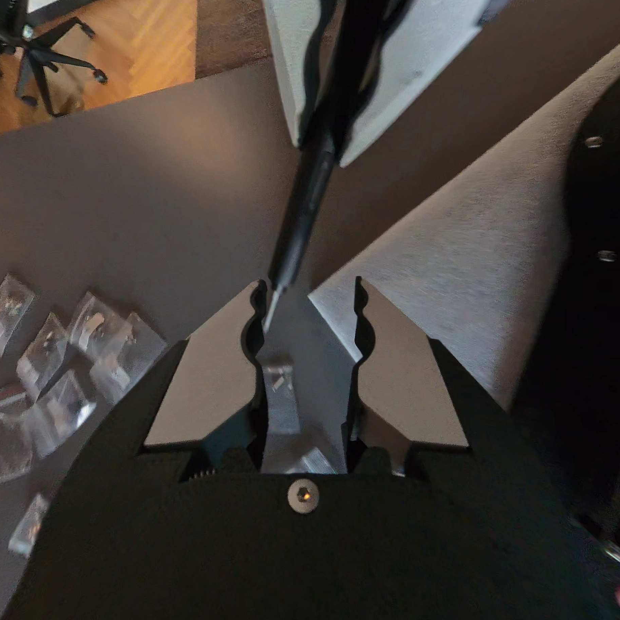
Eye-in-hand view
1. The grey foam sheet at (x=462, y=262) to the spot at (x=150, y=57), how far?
Around 92in.
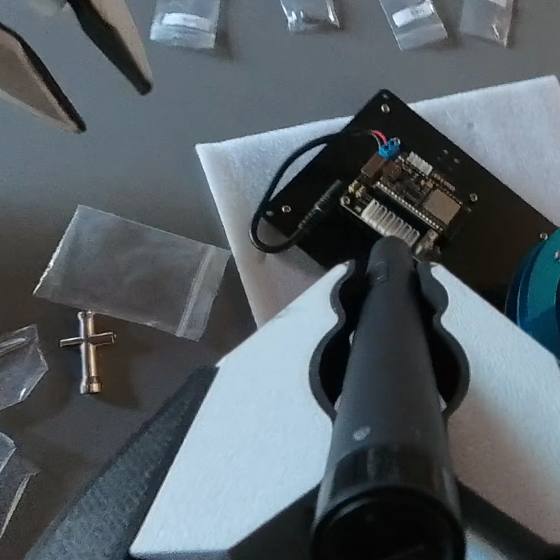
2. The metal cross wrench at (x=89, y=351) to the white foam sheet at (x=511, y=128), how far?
Around 12in.
